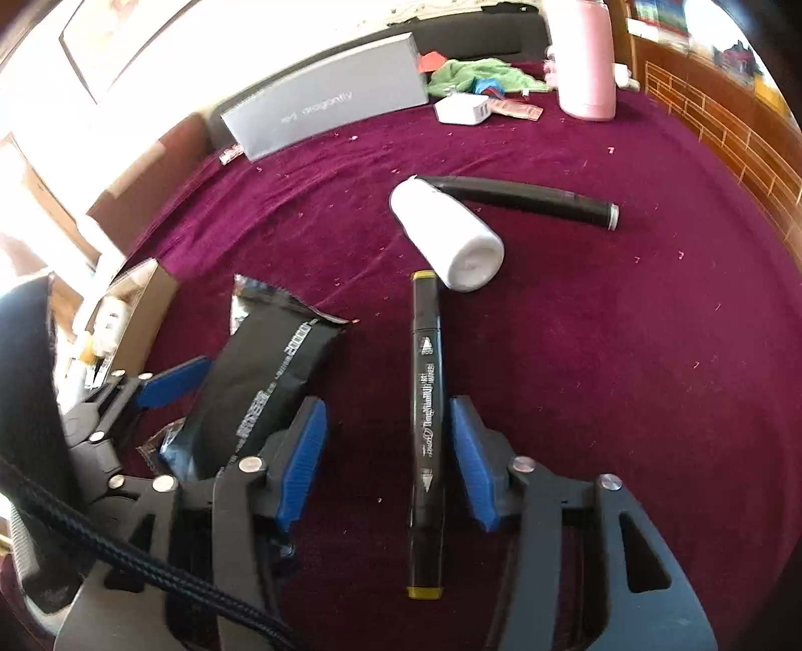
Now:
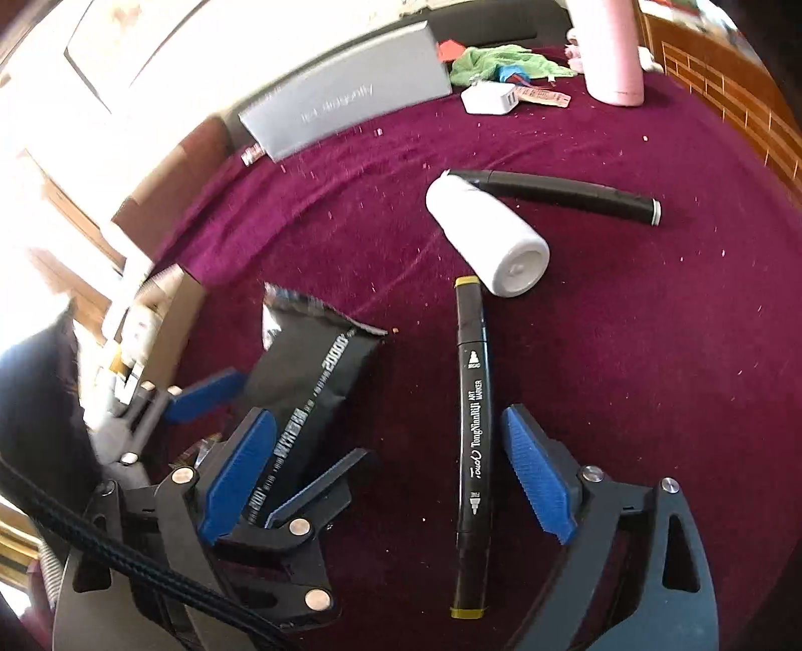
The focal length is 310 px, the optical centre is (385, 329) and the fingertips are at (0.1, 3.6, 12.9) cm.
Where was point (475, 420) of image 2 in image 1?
[426, 401]
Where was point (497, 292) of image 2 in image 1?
[452, 286]
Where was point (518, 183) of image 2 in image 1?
[480, 188]
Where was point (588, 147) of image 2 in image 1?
[554, 157]
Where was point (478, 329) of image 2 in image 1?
[432, 318]
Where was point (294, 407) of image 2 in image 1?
[257, 389]
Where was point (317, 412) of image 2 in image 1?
[278, 395]
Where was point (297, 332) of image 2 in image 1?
[263, 319]
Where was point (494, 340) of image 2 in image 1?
[448, 330]
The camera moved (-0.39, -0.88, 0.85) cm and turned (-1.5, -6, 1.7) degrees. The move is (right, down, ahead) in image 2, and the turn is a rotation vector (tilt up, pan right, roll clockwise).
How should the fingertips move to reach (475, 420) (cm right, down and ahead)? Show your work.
In image 1: (426, 401)
Lens distortion: too large to triangulate
Depth: about 10.3 cm
Right of the camera: about 3.2 cm
Down from the camera: about 3.2 cm
From the fingertips = (right, down, depth) - fingertips = (3.2, 3.2, 10.3) - (0.1, 3.6, 12.9) = (3.1, -0.4, -2.6) cm
Between the fingers? maybe
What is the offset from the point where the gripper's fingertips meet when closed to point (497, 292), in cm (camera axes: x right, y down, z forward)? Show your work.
In image 1: (452, 286)
Lens distortion: small
With the camera's turn undone = (452, 286) rotated by (1.5, 6, -1.7) degrees = (486, 274)
Disparity in y = 274 - 292 = -18 px
Pixels from centre = 274 - 329 = -55 px
Depth = (focal length * move down - pixels from centre * move ahead) / disparity = (310 * (-0.88) - (-55) * 0.85) / (-18) = (-272.8 - (-46.75)) / (-18) = -226.05 / (-18) = 12.6 cm
Right of the camera: about 4.8 cm
Down from the camera: about -1.6 cm
From the fingertips = (right, down, depth) - fingertips = (4.8, -1.6, 12.6) - (0.1, 3.6, 12.9) = (4.7, -5.2, -0.3) cm
Between the fingers? no
